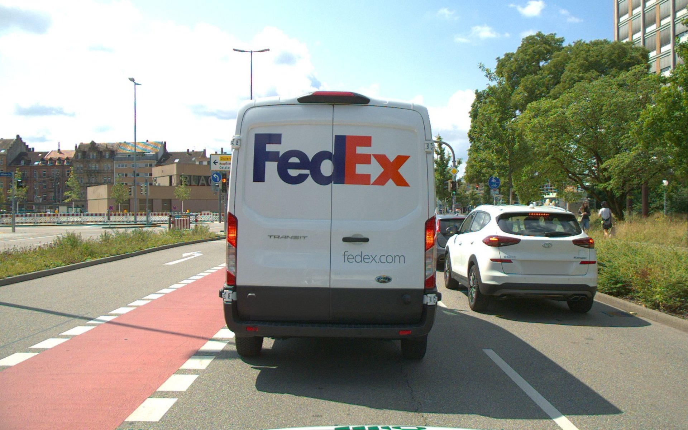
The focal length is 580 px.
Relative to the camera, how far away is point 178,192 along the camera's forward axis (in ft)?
240

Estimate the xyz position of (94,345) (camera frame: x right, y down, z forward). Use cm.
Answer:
(-281, 141, 638)

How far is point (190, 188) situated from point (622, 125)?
55.5 m

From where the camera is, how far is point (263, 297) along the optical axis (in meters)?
5.06

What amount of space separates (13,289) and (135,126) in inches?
1755

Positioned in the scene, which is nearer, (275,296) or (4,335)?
(275,296)

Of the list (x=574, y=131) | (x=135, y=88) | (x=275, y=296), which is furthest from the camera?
(x=135, y=88)

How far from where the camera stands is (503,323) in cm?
825

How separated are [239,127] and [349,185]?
112 cm

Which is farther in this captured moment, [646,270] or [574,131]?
[574,131]

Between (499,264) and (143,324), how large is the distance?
16.8 ft

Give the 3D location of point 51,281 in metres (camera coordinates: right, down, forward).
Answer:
(-6.02, 1.36, 11.69)

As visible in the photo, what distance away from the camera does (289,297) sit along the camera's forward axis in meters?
5.18

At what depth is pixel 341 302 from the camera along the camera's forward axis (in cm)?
507

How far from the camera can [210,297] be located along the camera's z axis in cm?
1003

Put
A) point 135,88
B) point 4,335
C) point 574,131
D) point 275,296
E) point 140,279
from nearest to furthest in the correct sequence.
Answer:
1. point 275,296
2. point 4,335
3. point 140,279
4. point 574,131
5. point 135,88

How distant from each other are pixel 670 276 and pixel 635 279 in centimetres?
54

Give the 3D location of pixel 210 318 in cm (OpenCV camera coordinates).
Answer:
(-198, 146, 826)

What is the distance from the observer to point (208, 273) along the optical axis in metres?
13.8

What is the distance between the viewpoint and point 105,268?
14.4 metres

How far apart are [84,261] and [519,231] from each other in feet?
35.4

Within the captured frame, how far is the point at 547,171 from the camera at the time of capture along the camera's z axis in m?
34.0

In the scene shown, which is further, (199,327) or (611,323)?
(611,323)
